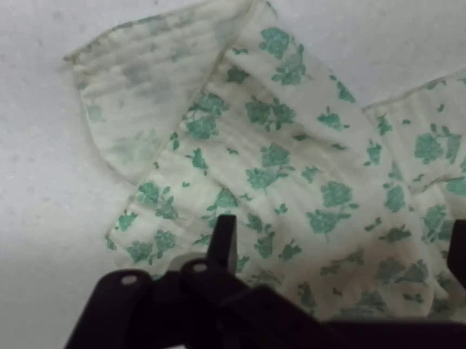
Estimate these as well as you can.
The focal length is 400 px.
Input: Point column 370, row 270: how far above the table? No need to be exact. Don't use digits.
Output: four centimetres
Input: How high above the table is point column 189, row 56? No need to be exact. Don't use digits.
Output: zero centimetres
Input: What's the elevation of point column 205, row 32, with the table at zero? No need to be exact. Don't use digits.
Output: zero centimetres
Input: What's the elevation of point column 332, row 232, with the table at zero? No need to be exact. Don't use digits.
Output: four centimetres
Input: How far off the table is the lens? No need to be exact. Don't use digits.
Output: twenty centimetres
